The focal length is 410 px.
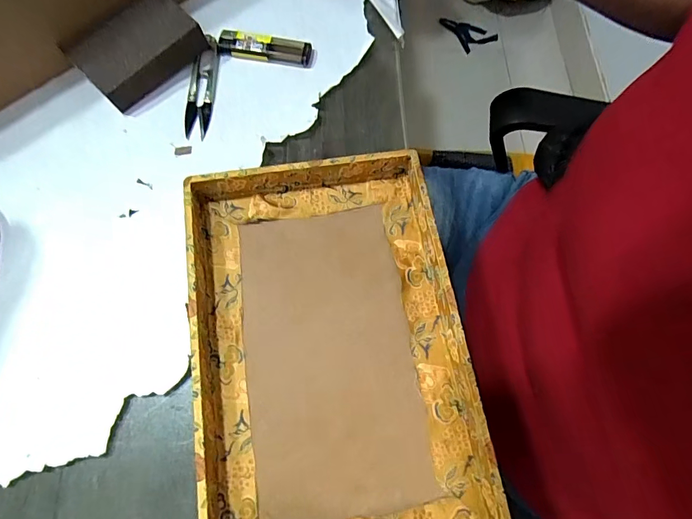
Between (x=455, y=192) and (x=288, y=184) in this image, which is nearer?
(x=288, y=184)

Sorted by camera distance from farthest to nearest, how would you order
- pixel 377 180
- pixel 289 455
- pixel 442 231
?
pixel 442 231
pixel 377 180
pixel 289 455

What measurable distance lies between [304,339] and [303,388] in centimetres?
3.3

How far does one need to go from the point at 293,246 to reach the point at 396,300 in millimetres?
86

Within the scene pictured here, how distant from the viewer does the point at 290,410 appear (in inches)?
10.73

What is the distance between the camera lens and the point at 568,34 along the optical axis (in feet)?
3.741

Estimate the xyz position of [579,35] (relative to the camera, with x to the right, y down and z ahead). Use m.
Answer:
(0.650, -0.623, 1.142)

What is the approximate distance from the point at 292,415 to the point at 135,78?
0.963 feet

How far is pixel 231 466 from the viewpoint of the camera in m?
0.261

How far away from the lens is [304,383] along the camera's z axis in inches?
10.96

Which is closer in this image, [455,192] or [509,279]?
[509,279]

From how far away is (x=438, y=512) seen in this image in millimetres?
256

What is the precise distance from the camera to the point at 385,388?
0.281m

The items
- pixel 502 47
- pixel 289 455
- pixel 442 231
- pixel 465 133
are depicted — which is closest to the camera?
pixel 289 455

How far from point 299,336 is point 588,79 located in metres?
1.318

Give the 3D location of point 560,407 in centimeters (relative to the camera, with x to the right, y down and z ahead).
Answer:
(14.3, 9.9, 27.3)

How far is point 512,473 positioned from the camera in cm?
35.2

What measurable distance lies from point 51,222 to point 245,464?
23.2 cm

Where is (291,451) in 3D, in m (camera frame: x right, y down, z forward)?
(-0.035, 0.124, 0.266)

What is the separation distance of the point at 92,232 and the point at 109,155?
0.218 ft

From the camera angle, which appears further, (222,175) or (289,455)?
(222,175)

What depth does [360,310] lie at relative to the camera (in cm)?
29.7

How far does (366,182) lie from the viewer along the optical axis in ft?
1.077
